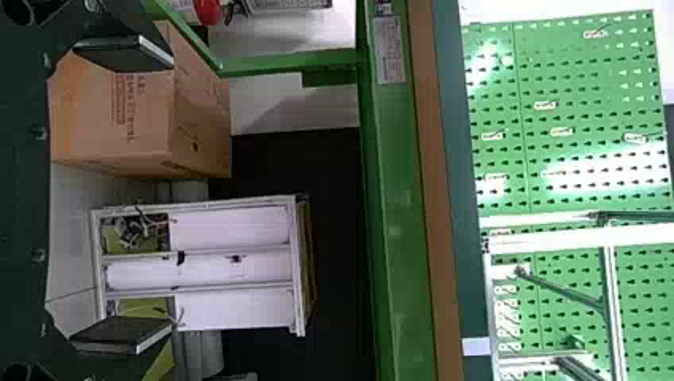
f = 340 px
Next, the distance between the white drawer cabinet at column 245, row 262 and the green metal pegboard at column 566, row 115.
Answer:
121.2 centimeters
